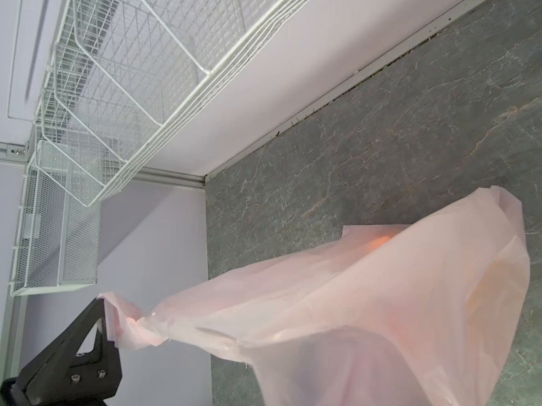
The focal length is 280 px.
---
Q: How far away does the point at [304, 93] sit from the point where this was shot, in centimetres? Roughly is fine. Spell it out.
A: Fifty-five centimetres.
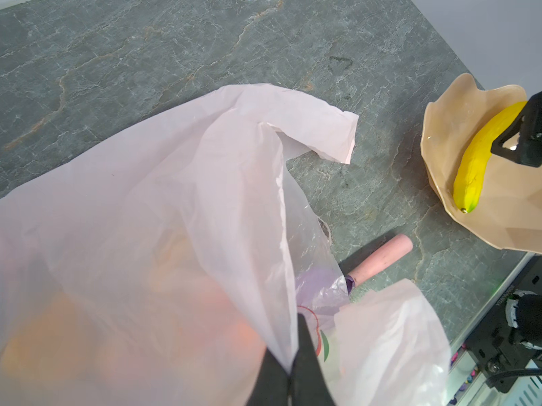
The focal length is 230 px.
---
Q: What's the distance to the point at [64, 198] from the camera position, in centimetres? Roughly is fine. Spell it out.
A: Twenty-seven centimetres.
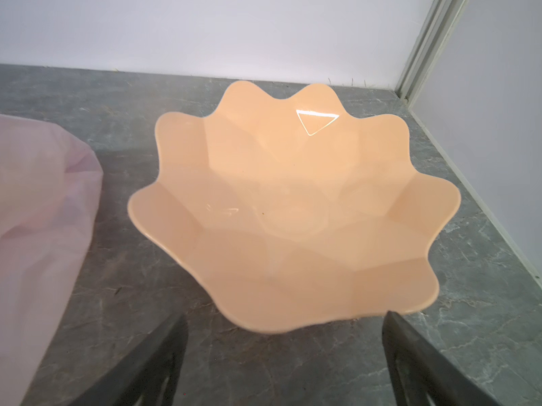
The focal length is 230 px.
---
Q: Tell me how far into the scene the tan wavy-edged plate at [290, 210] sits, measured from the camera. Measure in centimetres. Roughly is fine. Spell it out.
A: Twenty-two centimetres.
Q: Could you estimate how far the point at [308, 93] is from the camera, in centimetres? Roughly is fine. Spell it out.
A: Twenty-one centimetres.
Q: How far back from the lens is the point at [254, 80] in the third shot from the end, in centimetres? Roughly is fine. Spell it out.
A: Fifty-one centimetres.
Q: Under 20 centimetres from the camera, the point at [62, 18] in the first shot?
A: No.
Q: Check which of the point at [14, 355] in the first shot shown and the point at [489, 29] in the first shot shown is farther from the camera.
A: The point at [14, 355] in the first shot shown.
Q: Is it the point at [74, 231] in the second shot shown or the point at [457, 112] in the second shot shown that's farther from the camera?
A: The point at [457, 112] in the second shot shown.
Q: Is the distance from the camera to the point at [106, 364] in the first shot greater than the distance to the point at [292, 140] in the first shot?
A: No.
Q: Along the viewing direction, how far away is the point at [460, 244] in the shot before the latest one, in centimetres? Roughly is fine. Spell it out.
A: Thirty-three centimetres.
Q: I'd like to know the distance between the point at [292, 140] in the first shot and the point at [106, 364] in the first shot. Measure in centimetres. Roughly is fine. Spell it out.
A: Forty-five centimetres.
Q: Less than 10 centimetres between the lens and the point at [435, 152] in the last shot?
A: No.
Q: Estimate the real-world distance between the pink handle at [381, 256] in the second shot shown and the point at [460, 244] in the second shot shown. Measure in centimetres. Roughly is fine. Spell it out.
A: Fifteen centimetres.
